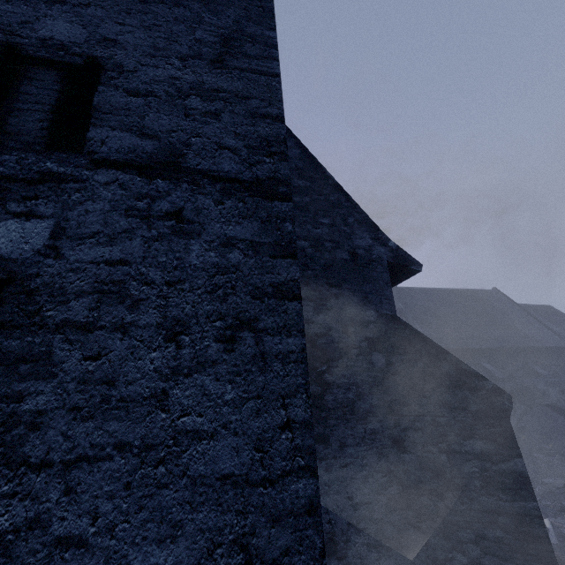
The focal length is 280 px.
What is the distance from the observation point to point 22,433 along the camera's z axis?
48.3 inches

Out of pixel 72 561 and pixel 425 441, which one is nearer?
pixel 72 561

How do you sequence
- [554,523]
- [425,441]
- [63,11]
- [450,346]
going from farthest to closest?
[450,346] → [554,523] → [425,441] → [63,11]

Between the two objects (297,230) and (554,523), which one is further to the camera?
(554,523)

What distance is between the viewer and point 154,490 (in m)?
1.26

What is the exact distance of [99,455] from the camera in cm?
126

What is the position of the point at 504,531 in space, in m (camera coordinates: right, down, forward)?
(2.55, 2.85, 3.24)

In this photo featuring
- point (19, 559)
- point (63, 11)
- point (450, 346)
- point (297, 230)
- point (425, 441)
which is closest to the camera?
point (19, 559)

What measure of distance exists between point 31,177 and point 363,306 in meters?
4.15

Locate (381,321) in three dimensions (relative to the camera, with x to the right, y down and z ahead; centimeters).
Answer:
(157, 62, 446)

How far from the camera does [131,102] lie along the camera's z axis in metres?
1.96

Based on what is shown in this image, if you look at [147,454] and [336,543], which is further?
[336,543]

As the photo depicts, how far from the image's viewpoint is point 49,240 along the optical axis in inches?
60.0

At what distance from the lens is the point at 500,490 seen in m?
3.34

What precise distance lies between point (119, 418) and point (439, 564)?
4.34 meters

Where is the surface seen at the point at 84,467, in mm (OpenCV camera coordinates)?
(-865, 807, 1232)

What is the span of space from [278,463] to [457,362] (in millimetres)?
3440

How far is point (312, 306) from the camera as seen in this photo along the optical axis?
438 centimetres

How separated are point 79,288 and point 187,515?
121 centimetres

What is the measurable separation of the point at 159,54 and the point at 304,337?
2.40m

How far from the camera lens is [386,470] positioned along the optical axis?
12.4 feet

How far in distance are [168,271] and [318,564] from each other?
1619 millimetres

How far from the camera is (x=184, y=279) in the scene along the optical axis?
1.62 m
